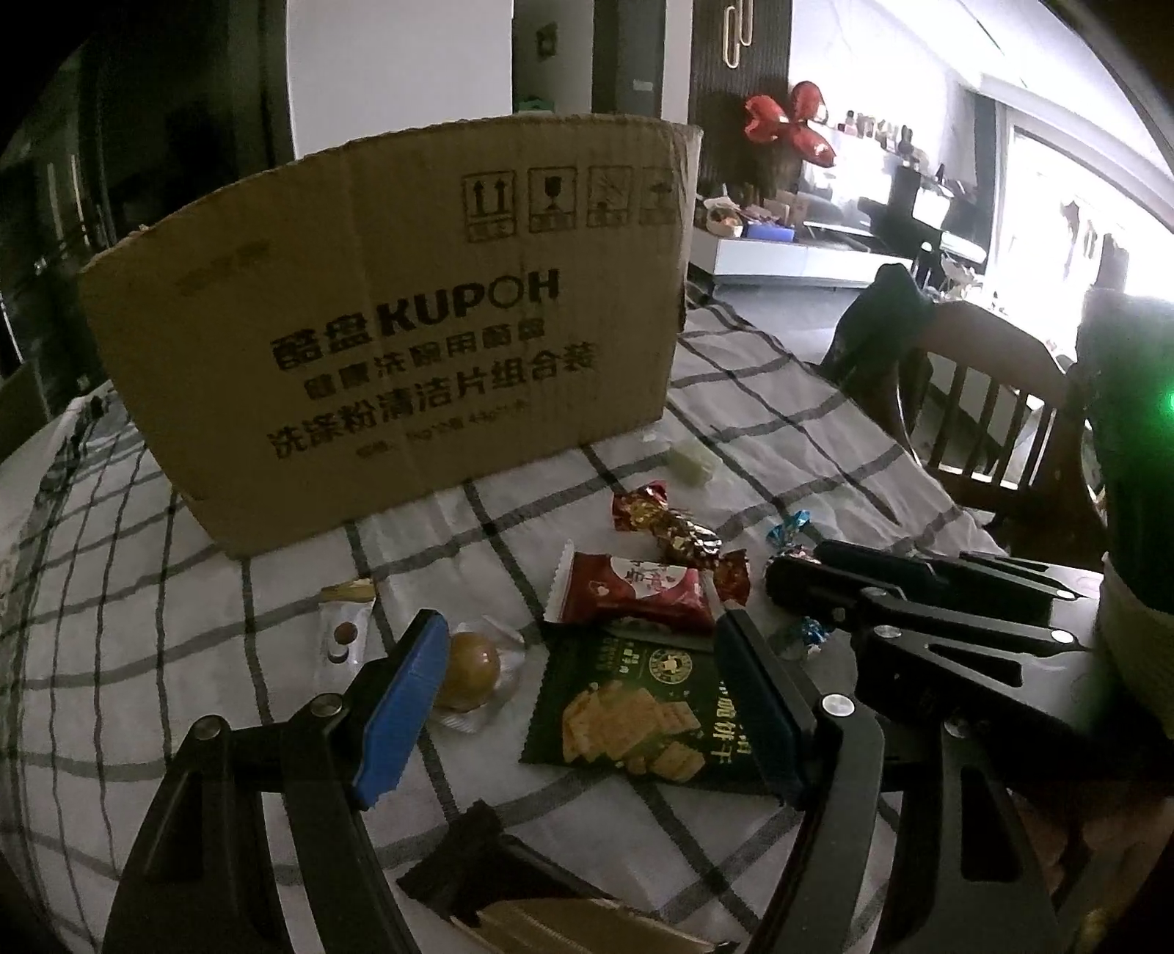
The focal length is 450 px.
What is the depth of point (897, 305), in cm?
29.5
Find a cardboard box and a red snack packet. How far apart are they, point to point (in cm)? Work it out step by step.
Cardboard box: pixel (365, 326), depth ≈ 13.0 cm
Red snack packet: pixel (593, 588), depth ≈ 15.1 cm
Difference across the image ≈ 11.6 cm
Depth difference = 15.1 - 13.0 = 2.1 cm
Straight-line distance = √(difference across the image² + depth difference²) = √(11.6² + 2.1²) = 11.8 cm
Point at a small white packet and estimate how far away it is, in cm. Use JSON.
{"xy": [344, 607], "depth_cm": 15.5}
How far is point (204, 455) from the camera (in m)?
0.13
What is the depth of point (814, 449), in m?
0.23
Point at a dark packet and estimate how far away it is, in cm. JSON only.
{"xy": [621, 704], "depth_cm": 13.0}
